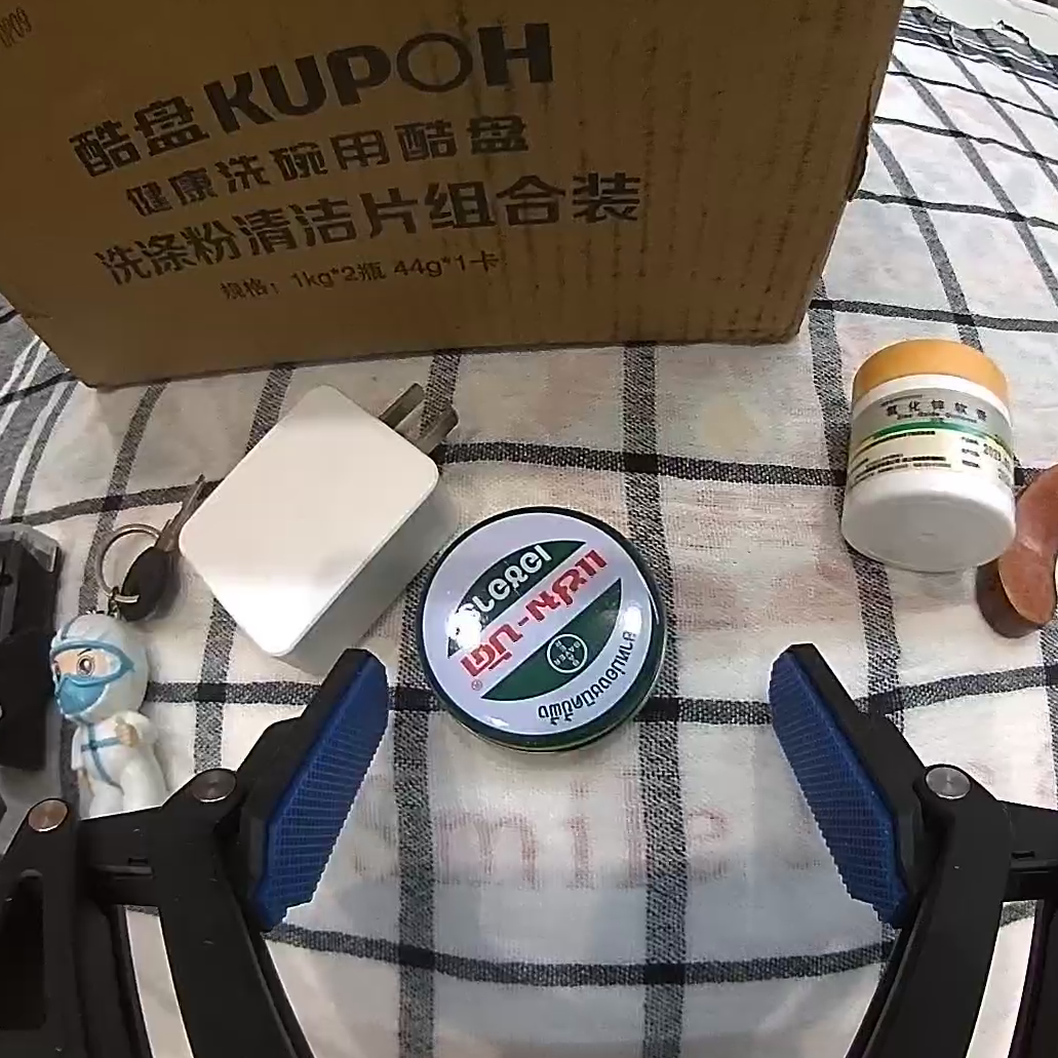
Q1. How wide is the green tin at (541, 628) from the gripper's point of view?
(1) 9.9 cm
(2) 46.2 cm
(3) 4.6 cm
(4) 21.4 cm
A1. (3) 4.6 cm

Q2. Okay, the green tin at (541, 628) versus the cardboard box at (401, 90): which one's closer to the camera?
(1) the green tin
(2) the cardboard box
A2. (2) the cardboard box

